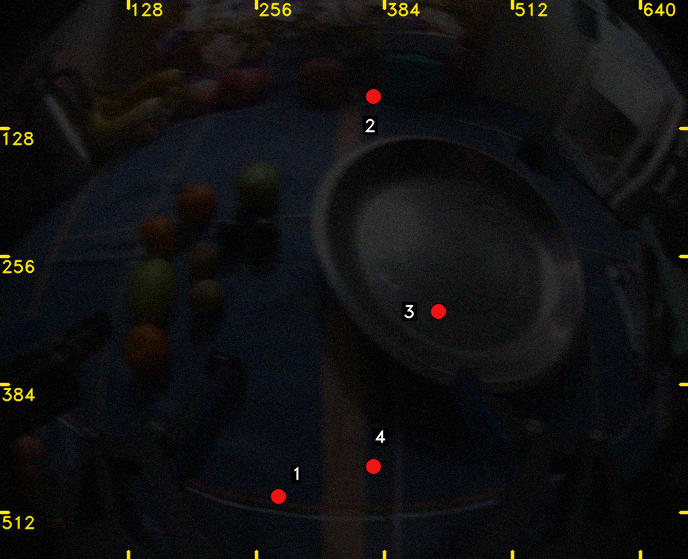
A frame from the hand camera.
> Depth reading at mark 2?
0.318 m
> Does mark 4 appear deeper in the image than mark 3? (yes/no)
No
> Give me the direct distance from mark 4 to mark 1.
0.062 m
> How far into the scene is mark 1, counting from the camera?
0.123 m
